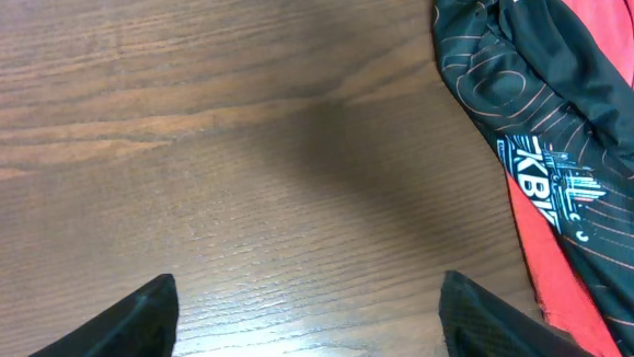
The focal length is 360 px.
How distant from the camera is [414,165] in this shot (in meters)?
0.275

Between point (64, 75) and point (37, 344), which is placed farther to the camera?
point (64, 75)

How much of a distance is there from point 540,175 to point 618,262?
0.068 metres

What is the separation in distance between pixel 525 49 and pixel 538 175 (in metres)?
0.093

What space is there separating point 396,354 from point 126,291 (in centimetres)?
19.5

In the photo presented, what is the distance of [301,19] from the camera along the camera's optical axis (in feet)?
0.956

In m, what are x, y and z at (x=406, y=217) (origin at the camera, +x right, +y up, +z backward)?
(0.066, -0.029, -0.267)

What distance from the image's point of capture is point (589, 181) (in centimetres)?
23.9

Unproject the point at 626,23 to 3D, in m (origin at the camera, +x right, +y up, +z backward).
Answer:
(0.240, 0.120, -0.279)

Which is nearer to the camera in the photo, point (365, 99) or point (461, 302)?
point (461, 302)

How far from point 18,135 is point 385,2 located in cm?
31.1

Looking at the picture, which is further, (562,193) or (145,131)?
(145,131)

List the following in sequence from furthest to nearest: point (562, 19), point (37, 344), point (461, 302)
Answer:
point (562, 19) > point (37, 344) > point (461, 302)

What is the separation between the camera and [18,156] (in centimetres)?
25.9

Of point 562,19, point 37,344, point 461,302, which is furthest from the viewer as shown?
point 562,19

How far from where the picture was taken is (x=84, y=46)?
27.7cm

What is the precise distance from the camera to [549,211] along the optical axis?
0.249 meters

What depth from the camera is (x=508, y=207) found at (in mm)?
273

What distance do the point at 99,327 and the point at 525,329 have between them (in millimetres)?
79

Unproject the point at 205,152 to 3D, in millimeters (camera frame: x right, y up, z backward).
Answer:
(-85, 20, -268)

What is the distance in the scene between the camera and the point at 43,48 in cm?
27.5

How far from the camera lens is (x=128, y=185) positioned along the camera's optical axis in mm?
260

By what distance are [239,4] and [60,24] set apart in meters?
0.146
